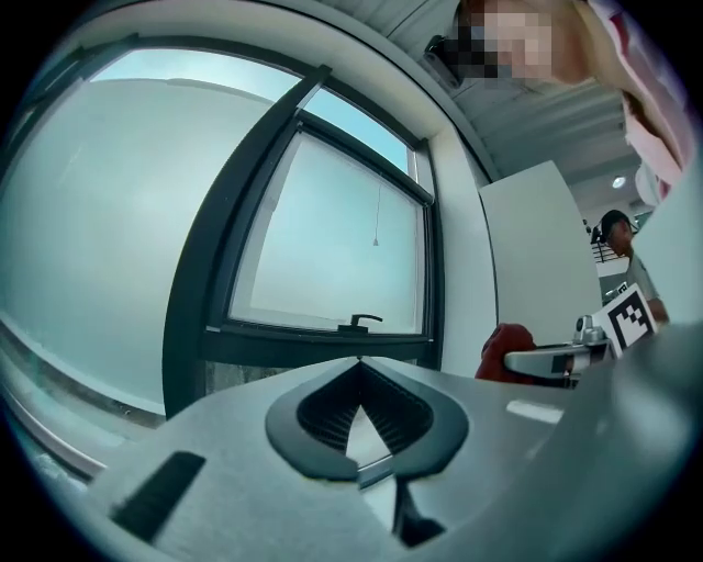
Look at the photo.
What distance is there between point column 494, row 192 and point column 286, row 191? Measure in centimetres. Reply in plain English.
approx 97.0 centimeters
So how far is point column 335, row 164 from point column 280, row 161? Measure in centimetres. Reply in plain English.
That's roughly 24.9 centimeters.
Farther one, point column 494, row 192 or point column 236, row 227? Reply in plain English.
Point column 494, row 192, by depth.
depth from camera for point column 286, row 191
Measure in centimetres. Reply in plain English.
Close to 51.5 centimeters.
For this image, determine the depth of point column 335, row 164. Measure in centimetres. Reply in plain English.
Roughly 65.2 centimeters.
